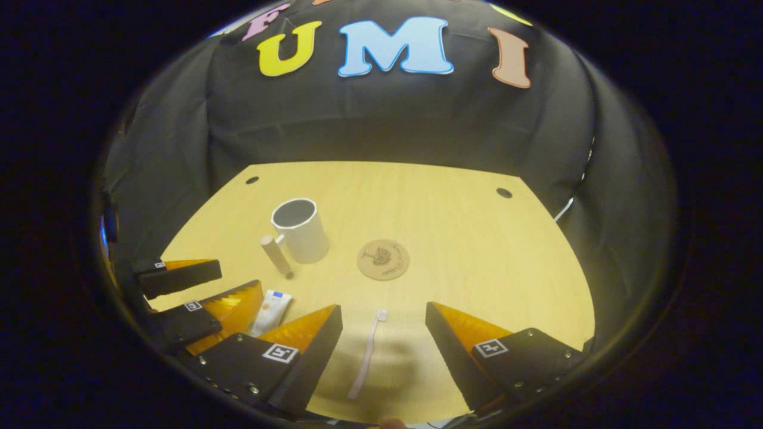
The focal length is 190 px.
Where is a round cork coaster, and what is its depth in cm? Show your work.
Position in the image: (382, 255)
Opposite edges: (357, 260), (409, 260)
Span in the image = 409 - 357 = 52 px
Real span ≈ 8.7 cm
Depth = focal length × real span / span in the image = 190 × 8.7 / 52 = 31.8 cm
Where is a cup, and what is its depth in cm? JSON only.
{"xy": [295, 219], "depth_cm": 29.9}
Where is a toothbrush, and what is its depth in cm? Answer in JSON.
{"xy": [380, 319], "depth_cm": 22.9}
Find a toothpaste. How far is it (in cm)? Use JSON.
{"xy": [276, 300], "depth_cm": 21.9}
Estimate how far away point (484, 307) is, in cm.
23.5
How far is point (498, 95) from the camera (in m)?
0.377
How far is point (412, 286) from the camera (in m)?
0.275
